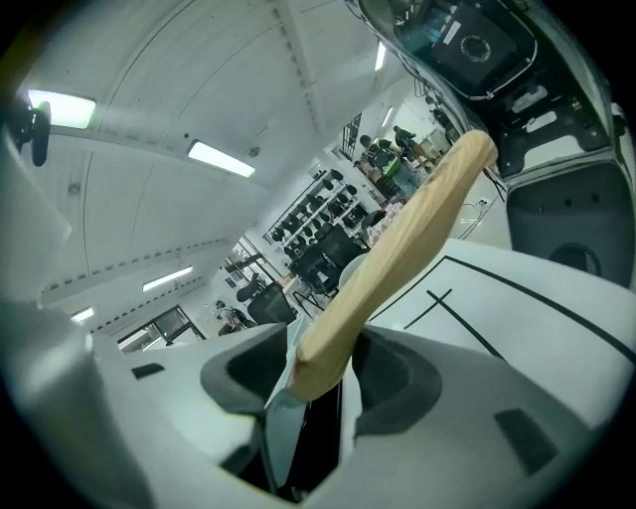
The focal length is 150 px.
<question>I want the one farther from the camera, the spot at pixel (343, 113) or the spot at pixel (434, 305).</question>
<answer>the spot at pixel (343, 113)</answer>
<question>The spot at pixel (308, 209) is how far from the camera, in cm?</question>
<answer>287 centimetres</answer>
<question>Which one is more in the foreground, the spot at pixel (446, 285) or the spot at pixel (215, 218)?</question>
<answer>the spot at pixel (446, 285)</answer>
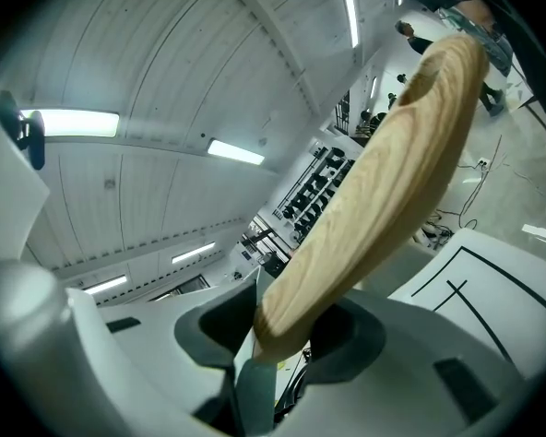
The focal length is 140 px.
<question>I want the one farther from the camera, the spot at pixel (224, 220) or the spot at pixel (332, 151).</question>
<answer>the spot at pixel (224, 220)</answer>
<question>The spot at pixel (225, 196) is how far from the camera, in cm?</question>
<answer>297 centimetres</answer>
<question>Which one is more in the foreground, the spot at pixel (275, 121) or the spot at pixel (309, 112)?</question>
<answer>the spot at pixel (275, 121)</answer>
